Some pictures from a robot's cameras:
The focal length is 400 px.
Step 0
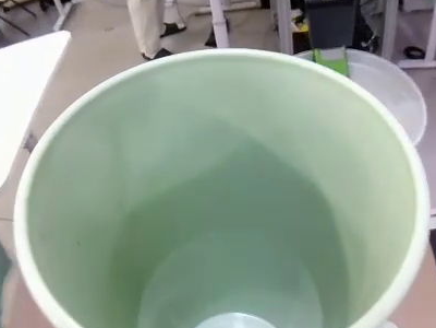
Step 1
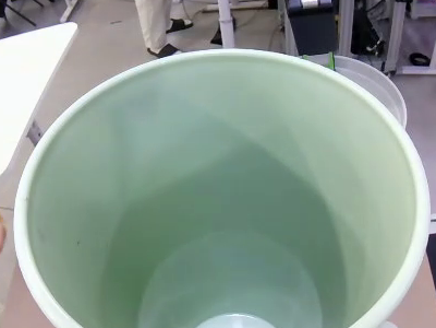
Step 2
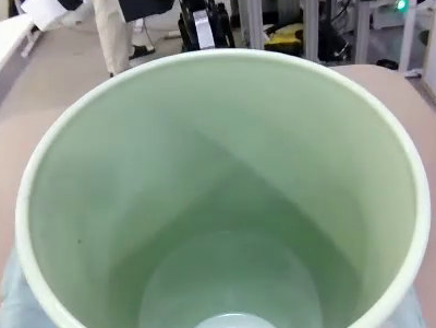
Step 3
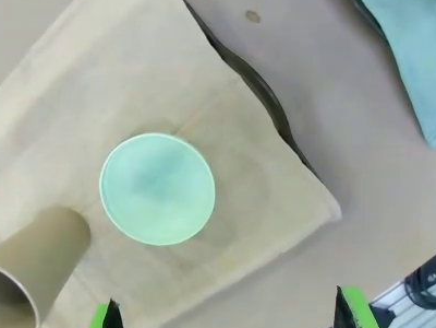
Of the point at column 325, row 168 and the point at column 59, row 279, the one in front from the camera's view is the point at column 59, row 279.
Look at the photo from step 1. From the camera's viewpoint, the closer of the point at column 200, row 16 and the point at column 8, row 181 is the point at column 8, row 181.
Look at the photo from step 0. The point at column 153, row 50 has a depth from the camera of 2.3 metres.
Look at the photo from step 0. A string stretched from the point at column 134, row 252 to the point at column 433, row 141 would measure 1.9 metres.
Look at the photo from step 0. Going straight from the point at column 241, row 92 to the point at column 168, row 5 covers 3.0 metres.
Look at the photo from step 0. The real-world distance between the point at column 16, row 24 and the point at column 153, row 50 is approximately 1.9 metres.
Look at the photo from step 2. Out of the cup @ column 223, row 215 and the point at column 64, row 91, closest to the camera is the cup @ column 223, row 215.
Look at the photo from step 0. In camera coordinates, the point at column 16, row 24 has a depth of 3.3 metres.
